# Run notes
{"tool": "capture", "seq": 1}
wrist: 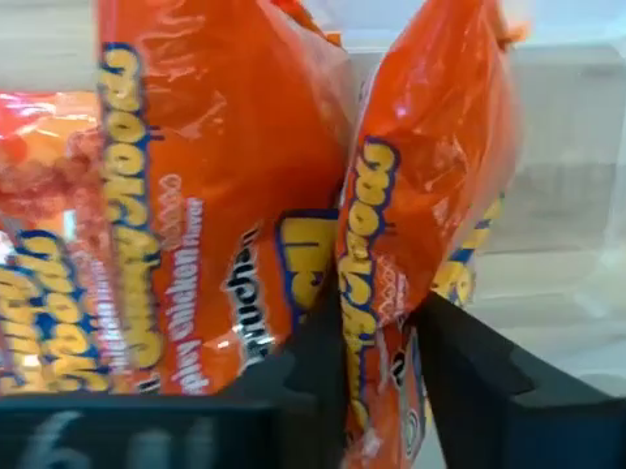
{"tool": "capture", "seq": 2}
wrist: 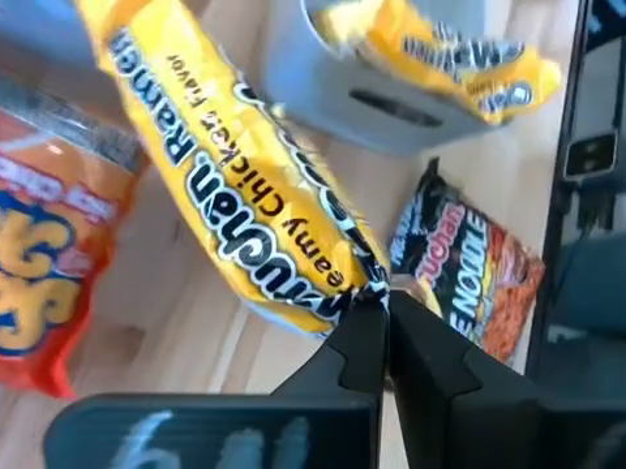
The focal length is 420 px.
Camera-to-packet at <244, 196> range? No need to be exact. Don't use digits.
Ten centimetres.

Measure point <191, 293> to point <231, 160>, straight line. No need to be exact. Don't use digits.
Fourteen centimetres.

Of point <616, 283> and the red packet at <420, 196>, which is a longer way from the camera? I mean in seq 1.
Point <616, 283>.

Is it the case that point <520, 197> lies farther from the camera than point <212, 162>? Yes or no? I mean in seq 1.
Yes.

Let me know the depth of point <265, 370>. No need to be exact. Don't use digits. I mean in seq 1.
Seven centimetres.

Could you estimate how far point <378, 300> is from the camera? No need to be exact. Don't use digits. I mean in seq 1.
Eight centimetres.

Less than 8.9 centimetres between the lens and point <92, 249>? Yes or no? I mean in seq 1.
No.

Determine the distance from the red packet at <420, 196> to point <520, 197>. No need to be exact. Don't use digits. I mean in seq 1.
Fifteen centimetres.

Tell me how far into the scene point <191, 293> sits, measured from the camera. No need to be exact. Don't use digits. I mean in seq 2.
Twenty-two centimetres.

